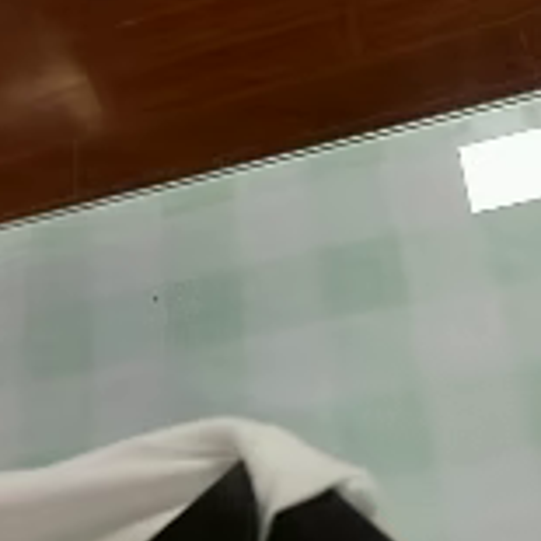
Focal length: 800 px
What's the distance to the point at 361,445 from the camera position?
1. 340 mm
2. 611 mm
1
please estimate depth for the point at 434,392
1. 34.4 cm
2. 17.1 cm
1
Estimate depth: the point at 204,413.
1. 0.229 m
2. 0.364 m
2
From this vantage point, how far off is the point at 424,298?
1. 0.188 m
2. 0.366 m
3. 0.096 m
2
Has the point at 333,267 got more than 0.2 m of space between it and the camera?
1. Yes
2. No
1
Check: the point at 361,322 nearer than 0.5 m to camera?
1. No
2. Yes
2
